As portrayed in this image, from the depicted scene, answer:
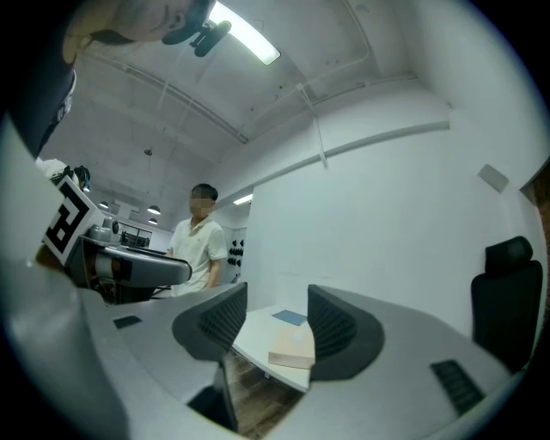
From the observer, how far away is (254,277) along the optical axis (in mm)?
1265

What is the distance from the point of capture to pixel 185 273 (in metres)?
0.111

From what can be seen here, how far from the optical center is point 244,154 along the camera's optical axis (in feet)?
7.644

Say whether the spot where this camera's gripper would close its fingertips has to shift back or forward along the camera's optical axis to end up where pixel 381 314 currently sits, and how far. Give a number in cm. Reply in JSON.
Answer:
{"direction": "back", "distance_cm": 5.8}

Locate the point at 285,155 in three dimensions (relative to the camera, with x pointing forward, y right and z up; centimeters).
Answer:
(151.5, 10.6, 82.0)

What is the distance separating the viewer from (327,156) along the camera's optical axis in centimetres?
114.9

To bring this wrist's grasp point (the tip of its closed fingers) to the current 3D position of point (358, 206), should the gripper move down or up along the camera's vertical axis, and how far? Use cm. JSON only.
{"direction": "up", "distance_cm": 15.5}

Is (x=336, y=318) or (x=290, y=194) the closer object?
(x=336, y=318)

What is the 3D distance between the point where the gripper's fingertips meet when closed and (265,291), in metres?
1.196

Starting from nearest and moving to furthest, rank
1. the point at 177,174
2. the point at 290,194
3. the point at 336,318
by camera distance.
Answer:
the point at 336,318
the point at 290,194
the point at 177,174

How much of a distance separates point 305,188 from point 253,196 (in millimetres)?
803

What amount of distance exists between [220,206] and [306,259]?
2305mm

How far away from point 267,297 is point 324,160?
54.84 inches

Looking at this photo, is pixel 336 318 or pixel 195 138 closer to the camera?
pixel 336 318

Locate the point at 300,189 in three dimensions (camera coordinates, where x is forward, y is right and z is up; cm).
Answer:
(125.3, 22.9, 31.0)

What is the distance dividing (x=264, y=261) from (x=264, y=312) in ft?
1.661

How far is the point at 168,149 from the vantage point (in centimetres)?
260.7

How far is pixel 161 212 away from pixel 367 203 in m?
8.487

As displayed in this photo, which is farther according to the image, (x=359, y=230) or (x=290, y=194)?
(x=290, y=194)

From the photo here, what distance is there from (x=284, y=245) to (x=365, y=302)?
1.107 meters

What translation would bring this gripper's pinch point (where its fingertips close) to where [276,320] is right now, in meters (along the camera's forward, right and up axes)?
(0.598, 0.001, -0.577)

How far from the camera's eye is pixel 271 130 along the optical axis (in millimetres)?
1962

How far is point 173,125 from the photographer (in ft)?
6.681

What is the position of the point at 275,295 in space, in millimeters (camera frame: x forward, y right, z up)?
(1049, -16, -655)

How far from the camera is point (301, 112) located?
1635mm

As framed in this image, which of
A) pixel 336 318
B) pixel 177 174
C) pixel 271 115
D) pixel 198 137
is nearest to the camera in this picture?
pixel 336 318

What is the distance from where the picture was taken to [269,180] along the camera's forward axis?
1617 mm
